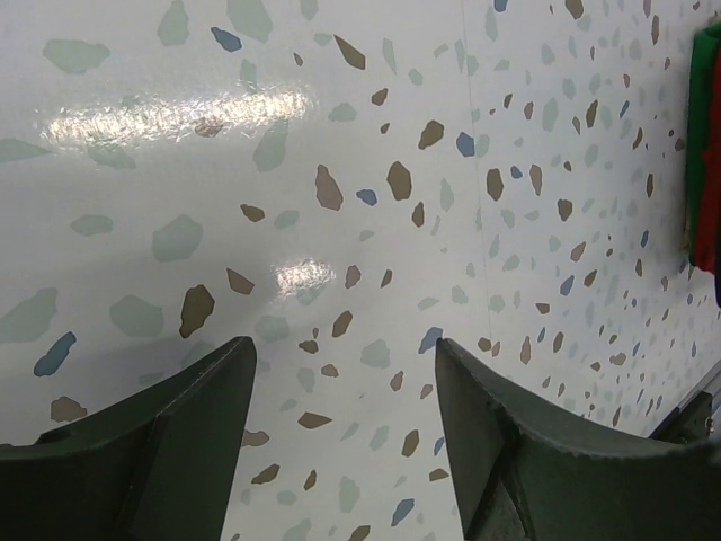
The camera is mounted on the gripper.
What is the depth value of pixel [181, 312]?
I'd estimate 164 mm.

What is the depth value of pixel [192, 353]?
I'd estimate 169 mm.

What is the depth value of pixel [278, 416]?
I'd estimate 196 mm.

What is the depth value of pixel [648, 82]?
I'd estimate 341 mm.

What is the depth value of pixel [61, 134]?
I'd estimate 135 mm.

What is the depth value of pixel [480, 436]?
I'd estimate 94 mm.

